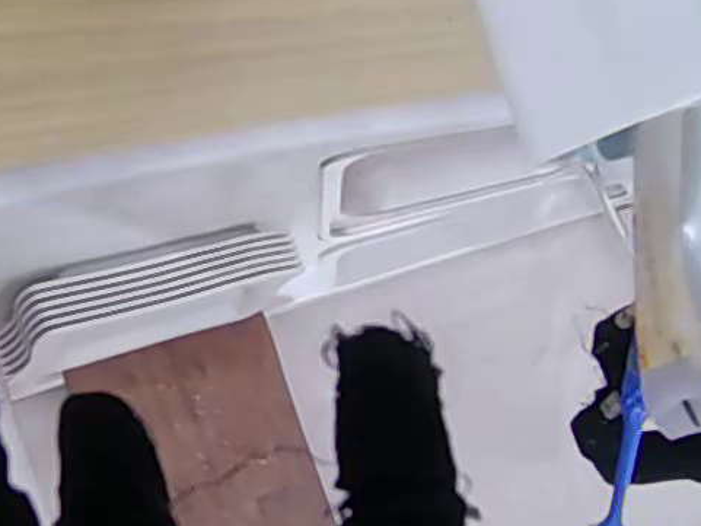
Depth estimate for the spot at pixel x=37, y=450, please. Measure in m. Approximately 0.503 meters.
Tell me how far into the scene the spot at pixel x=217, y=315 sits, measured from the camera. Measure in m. Approximately 0.596 meters.
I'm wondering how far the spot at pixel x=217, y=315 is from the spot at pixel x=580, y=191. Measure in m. Approximately 0.480 meters.
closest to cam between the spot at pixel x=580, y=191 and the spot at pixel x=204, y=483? The spot at pixel x=204, y=483.
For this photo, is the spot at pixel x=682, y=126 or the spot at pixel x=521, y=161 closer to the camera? The spot at pixel x=682, y=126.
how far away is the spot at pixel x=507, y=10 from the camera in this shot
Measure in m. Approximately 0.316 meters.
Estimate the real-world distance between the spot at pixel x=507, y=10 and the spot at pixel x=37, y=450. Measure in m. Approximately 0.393 meters.
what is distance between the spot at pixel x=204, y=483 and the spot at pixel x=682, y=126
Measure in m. Approximately 0.408 meters.
